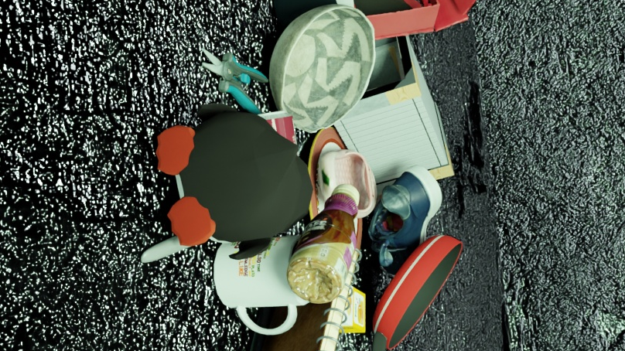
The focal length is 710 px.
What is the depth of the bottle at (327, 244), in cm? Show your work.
Edges: (349, 184), (310, 302)
True size across the view ≈ 13.4 cm
Size in the image = √((349 − 310)² + (302 − 184)²) = 124 px
Depth = focal length × true size / size in the image = 710 × 13.4 / 124 = 76.7 cm
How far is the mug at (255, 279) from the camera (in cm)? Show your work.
Edges: (276, 237), (276, 335)
True size across the view ≈ 10.7 cm
Size in the image = 335 − 237 = 98 px
Depth = focal length × true size / size in the image = 710 × 10.7 / 98 = 77.5 cm
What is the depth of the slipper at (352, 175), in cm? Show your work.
Edges: (357, 152), (357, 217)
True size across the view ≈ 9.9 cm
Size in the image = 217 − 152 = 65 px
Depth = focal length × true size / size in the image = 710 × 9.9 / 65 = 108.1 cm
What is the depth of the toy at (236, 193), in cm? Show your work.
Edges: (158, 168), (307, 168)
True size across the view ≈ 15.5 cm
Size in the image = 307 − 158 = 149 px
Depth = focal length × true size / size in the image = 710 × 15.5 / 149 = 73.9 cm
